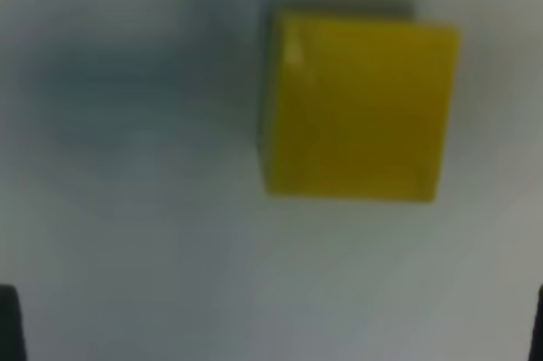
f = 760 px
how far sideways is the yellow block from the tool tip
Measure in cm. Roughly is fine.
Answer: right by 2cm
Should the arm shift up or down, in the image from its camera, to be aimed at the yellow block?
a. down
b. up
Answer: b. up
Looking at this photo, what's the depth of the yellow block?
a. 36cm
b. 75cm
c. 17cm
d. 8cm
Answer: c. 17cm
